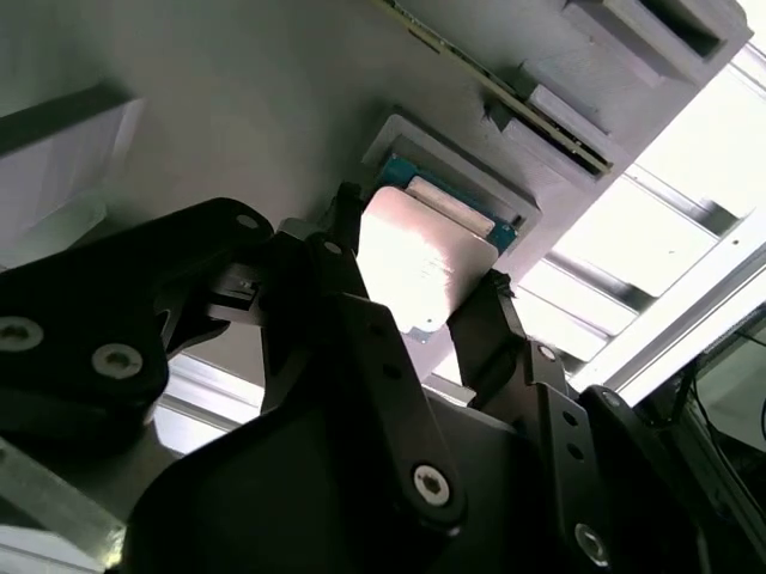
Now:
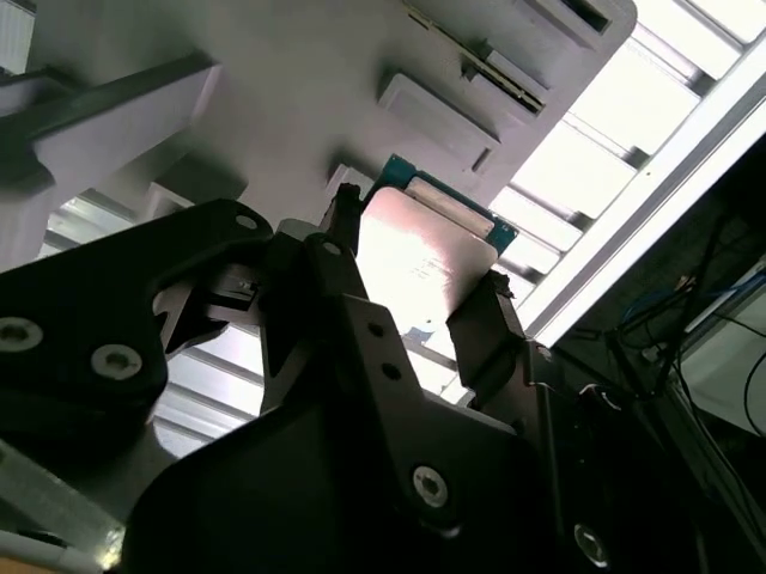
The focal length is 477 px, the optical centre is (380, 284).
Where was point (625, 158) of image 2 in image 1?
[700, 218]
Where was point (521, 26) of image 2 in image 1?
[574, 46]
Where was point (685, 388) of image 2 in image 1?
[700, 407]
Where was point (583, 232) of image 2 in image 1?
[639, 312]
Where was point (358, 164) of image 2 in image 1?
hidden
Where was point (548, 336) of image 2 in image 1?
hidden
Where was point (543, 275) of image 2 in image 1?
[583, 362]
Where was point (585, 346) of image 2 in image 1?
hidden
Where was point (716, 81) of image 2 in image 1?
out of view
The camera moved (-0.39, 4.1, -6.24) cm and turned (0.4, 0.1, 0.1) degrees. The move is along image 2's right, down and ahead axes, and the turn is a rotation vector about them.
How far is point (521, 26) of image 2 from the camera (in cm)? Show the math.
Same point in image 1: (574, 46)
Lens distortion: small
With the camera's turn undone = (574, 46) rotated by (-0.4, -0.1, -0.1) degrees = (572, 50)
Parallax in x = 572 − 521 = 51 px
Pixels from centre = 572 − 380 = 192 px
Depth = (focal length × move right − pixels from centre × move ahead) / parallax = (477 × (-0.39) − 192 × (-6.24)) / 51 = (-186.03 − (-1198.08)) / 51 = 1012.05 / 51 = 19.8 cm
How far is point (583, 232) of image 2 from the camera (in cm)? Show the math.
Same point in image 1: (639, 312)
Lens distortion: small
With the camera's turn undone = (639, 312) rotated by (-0.4, -0.1, -0.1) degrees = (638, 315)
Parallax in y = 315 − 232 = 83 px
Pixels from centre = 315 − 284 = 31 px
Depth = (focal length × move down − pixels from centre × move ahead) / parallax = (477 × 4.1 − 31 × (-6.24)) / 83 = (1955.7 − (-193.44)) / 83 = 2149.14 / 83 = 25.9 cm
